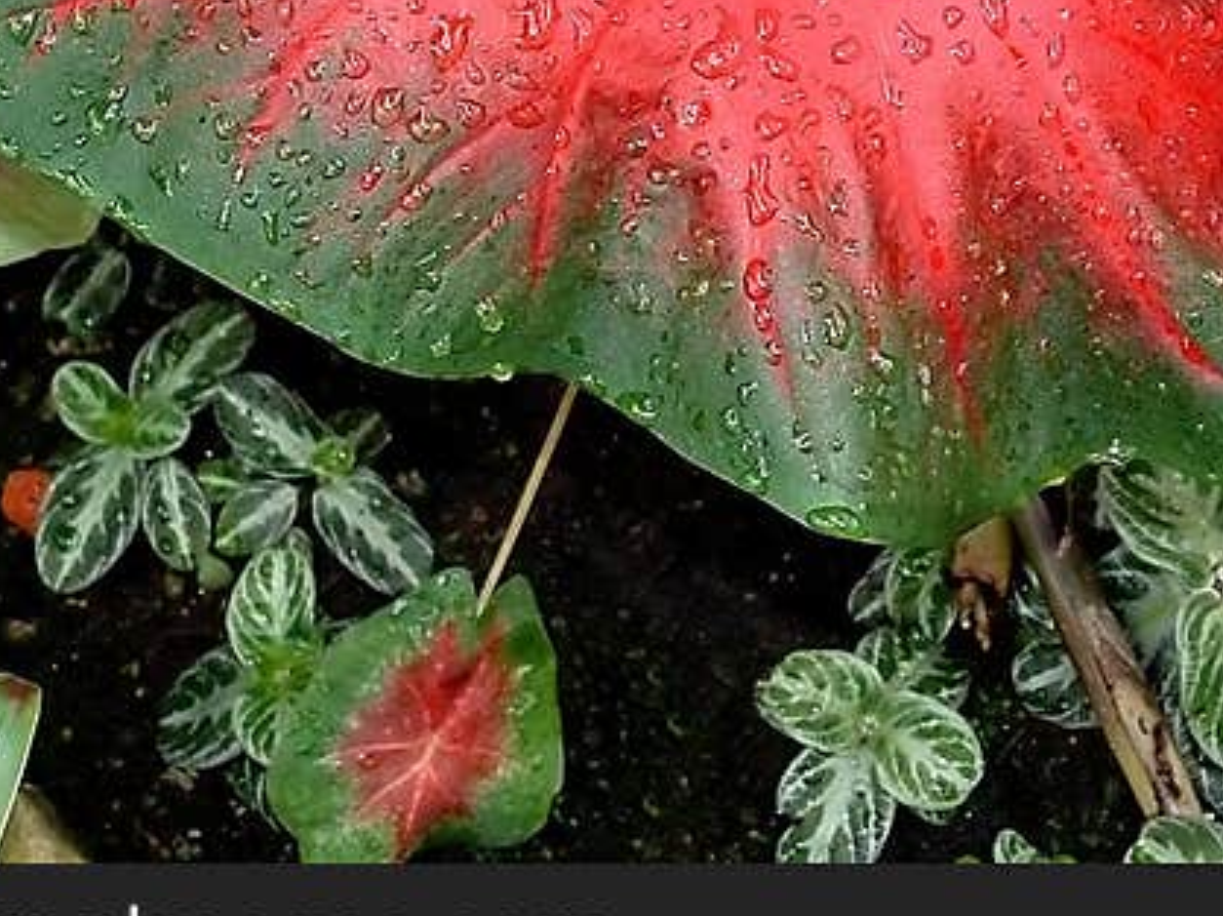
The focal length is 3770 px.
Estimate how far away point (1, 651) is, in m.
0.805
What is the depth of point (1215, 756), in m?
0.775
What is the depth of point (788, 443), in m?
0.676
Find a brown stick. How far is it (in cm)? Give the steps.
Position in the image: (1107, 665)
Endpoints: (1025, 498), (1177, 815)
Size in the image = √((1177 - 1025)² + (815 - 498)²) = 352 px
Actual size ≈ 7.3 cm
Distance from the camera = focal length × actual size / size in the image = 3770 × 7.3 / 352 = 78.2 cm
